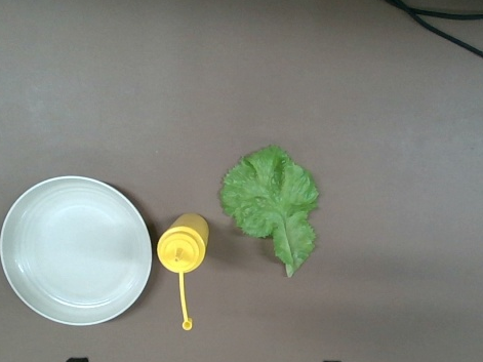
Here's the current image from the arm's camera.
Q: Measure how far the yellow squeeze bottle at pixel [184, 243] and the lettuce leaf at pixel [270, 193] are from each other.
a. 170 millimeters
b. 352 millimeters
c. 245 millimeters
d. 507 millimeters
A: a.
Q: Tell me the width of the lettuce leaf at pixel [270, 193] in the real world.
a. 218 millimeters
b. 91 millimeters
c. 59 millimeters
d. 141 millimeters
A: d.
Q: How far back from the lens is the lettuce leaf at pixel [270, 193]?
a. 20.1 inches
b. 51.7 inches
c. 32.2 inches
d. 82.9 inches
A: a.
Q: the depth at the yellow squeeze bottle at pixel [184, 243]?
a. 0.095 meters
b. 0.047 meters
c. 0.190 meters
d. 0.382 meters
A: d.
